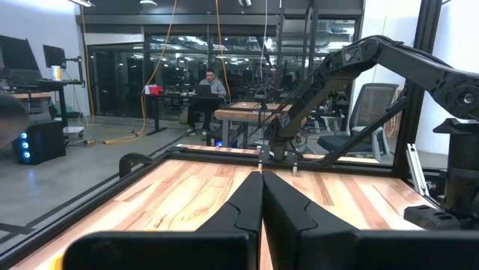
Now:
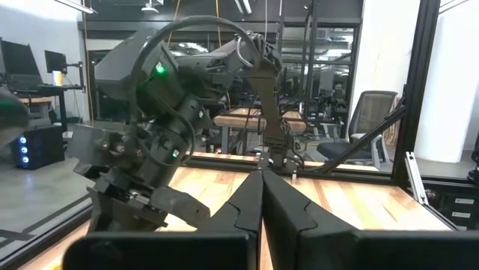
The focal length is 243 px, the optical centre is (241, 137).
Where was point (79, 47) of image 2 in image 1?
[78, 42]
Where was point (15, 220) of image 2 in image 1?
[18, 214]
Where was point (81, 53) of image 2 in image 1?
[79, 48]
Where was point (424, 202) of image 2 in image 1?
[425, 193]
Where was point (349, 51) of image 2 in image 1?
[350, 43]
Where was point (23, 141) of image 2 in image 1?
[24, 136]
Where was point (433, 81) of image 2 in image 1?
hidden
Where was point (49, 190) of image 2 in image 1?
[50, 185]
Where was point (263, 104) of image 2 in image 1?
[263, 98]
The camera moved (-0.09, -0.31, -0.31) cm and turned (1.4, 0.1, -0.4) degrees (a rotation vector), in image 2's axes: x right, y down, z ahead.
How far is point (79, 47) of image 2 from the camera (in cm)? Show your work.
Same point in image 1: (78, 42)
Lens distortion: small
With the camera's turn undone = (78, 42) rotated by (-1.4, -0.1, 0.4) degrees = (80, 48)
Shift in x = 80 - 79 = 1 px, too small to triangulate
Estimated depth: about 475.3 cm
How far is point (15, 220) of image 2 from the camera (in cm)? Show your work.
Same point in image 1: (18, 214)
Lens distortion: small
With the camera's turn undone = (18, 214) rotated by (-1.4, -0.1, 0.4) degrees = (15, 219)
Shift in y = 219 - 220 = -1 px, too small to triangulate
Estimated depth: about 195.0 cm
